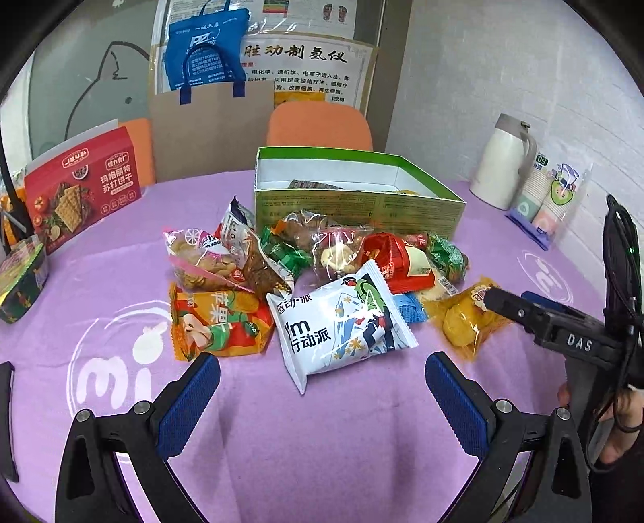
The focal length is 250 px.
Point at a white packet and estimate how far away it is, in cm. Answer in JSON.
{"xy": [342, 322], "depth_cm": 16.1}
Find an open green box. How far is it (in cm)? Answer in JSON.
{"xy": [354, 209], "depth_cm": 26.8}
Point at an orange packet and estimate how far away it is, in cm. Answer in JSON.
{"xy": [213, 322], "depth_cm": 16.7}
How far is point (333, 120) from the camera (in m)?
0.676
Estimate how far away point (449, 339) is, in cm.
19.5
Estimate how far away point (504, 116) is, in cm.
38.5
